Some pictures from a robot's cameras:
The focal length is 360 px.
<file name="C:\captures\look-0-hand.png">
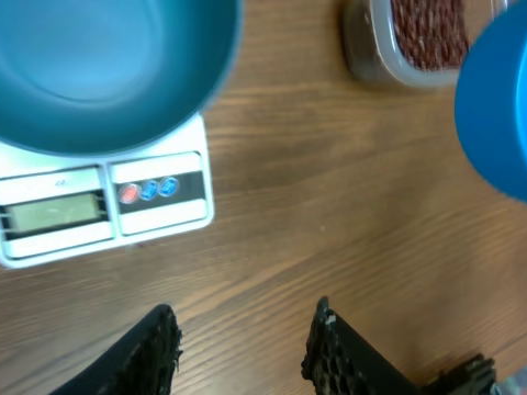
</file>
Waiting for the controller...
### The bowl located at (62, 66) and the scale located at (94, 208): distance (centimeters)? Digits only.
9.5

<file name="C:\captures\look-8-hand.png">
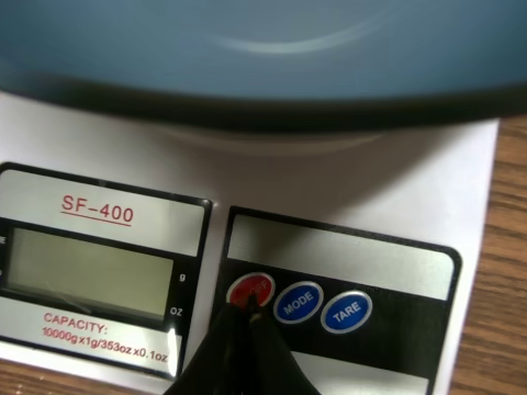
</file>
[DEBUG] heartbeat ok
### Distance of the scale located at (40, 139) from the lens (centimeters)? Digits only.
10.6

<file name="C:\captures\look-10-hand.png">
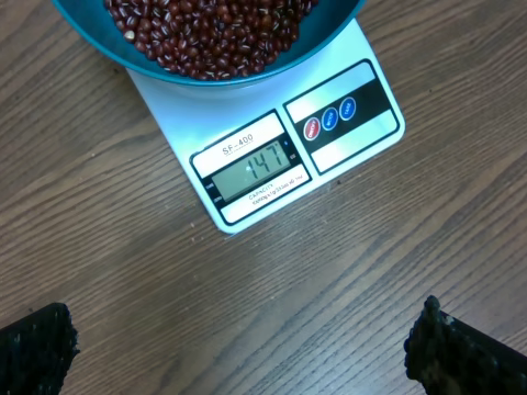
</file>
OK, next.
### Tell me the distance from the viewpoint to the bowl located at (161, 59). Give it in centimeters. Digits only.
20.4

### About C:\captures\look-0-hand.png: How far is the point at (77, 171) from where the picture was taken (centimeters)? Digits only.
23.8

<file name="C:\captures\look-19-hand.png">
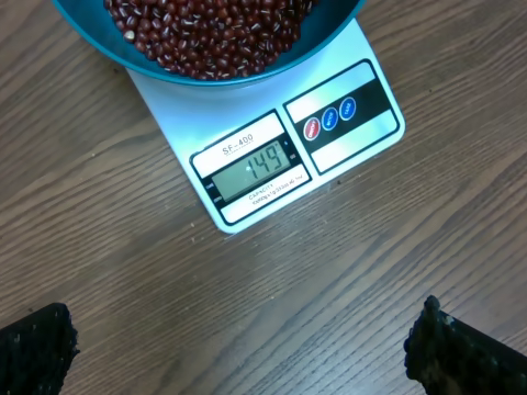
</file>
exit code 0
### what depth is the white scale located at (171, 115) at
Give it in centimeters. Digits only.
23.4

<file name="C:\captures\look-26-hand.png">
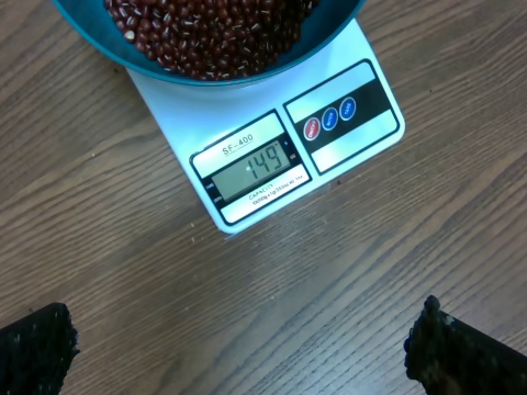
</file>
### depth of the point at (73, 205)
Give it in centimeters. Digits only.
25.0

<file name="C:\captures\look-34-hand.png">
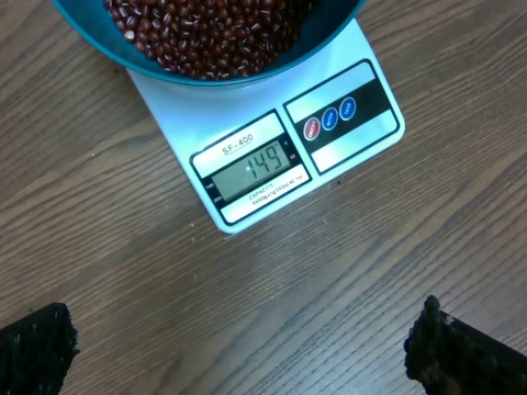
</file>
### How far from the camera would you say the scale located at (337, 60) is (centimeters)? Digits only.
24.3

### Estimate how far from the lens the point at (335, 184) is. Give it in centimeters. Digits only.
26.6

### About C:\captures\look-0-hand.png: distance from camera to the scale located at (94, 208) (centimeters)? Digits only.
24.7

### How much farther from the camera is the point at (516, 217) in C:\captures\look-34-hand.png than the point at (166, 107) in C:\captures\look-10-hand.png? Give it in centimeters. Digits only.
4.6

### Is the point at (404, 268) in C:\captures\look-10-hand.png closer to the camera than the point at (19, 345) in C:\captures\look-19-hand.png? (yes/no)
No.

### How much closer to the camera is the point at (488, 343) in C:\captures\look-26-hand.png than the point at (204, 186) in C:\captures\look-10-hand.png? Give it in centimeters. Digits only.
16.6

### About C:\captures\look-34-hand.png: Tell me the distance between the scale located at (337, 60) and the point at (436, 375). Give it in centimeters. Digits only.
20.6

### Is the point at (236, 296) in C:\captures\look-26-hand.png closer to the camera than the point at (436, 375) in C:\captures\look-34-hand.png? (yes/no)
No.

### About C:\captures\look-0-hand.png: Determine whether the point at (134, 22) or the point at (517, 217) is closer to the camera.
point at (134, 22)

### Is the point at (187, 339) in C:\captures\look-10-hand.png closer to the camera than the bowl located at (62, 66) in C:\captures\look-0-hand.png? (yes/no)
No.

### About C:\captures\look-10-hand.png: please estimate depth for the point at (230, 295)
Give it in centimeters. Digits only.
26.1

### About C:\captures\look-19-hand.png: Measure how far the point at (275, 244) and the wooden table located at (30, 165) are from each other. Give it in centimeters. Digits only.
18.5

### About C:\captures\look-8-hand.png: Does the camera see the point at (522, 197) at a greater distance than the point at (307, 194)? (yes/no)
Yes.

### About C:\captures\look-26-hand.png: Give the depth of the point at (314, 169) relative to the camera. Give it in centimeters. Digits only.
24.9

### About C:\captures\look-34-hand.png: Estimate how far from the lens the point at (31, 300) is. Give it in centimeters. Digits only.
24.8

